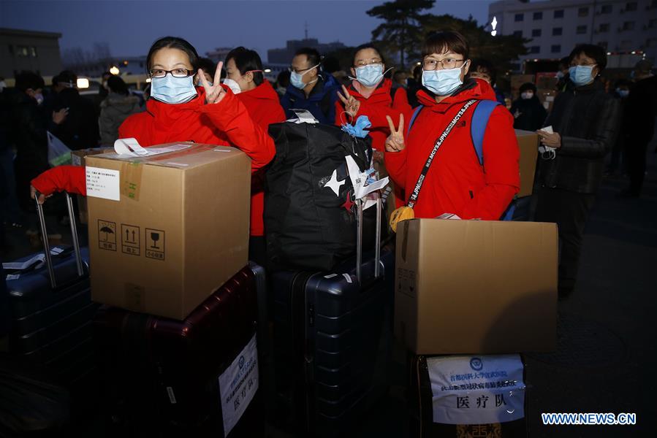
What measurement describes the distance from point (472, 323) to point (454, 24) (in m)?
33.9

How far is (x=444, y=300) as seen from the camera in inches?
70.7

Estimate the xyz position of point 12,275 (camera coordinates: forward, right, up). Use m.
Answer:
(2.27, -1.59, -0.28)

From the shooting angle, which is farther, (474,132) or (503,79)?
(503,79)

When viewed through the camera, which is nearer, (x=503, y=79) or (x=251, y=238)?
(x=251, y=238)

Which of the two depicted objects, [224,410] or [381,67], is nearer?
[224,410]

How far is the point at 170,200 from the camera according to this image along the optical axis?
5.27 feet

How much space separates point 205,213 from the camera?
174cm

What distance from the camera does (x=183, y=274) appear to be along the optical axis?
1662 mm

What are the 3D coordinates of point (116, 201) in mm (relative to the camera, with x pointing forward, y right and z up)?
(1706, -801, 65)

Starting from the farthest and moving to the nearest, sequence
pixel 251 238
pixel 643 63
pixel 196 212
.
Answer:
pixel 643 63 > pixel 251 238 > pixel 196 212

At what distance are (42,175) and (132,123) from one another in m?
0.53

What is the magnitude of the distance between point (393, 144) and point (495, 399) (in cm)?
133

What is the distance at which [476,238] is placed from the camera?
5.76 ft

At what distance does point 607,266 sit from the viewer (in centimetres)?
484

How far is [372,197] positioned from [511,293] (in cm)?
83

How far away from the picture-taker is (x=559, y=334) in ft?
11.7

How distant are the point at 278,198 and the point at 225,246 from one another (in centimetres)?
44

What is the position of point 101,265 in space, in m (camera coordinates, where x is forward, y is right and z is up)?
(1.80, -0.91, -0.19)

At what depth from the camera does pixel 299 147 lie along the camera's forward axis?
220 cm

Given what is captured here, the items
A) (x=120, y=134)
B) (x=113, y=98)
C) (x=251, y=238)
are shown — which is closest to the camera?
(x=120, y=134)

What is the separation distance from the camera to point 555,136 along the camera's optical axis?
3271 millimetres

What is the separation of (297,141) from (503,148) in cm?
97
